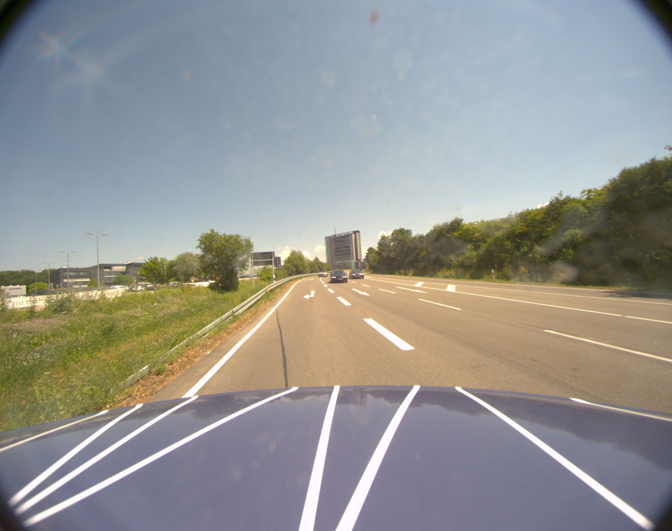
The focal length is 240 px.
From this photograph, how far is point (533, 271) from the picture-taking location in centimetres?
1956

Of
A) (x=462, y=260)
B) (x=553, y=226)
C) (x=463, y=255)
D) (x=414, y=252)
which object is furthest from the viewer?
(x=414, y=252)

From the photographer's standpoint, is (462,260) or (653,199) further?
(462,260)

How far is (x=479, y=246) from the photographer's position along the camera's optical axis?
92.1 ft

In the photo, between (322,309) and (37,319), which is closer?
(322,309)

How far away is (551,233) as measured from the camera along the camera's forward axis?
63.6ft

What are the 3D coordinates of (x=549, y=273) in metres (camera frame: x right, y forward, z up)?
(16.63, 18.49, -0.46)

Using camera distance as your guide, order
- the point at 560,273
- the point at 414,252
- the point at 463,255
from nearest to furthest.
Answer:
the point at 560,273
the point at 463,255
the point at 414,252

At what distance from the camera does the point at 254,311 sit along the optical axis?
388 inches

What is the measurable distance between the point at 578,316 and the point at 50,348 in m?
13.3

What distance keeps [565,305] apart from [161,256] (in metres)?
79.4

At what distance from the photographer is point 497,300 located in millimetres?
10837

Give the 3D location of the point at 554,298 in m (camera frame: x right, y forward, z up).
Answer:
(10.16, 11.04, -1.41)

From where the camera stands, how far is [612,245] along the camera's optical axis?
1508 cm

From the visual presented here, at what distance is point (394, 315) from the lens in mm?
8316

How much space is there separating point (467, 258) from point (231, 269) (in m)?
29.5

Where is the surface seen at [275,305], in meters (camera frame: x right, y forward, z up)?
(-3.04, 11.64, -1.85)

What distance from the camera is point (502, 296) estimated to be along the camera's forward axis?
1211 cm

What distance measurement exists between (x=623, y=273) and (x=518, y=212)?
15.4m

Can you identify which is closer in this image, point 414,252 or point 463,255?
point 463,255

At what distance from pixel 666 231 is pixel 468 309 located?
15.0 metres

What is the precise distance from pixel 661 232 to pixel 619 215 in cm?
202

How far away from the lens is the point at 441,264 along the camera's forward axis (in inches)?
1351
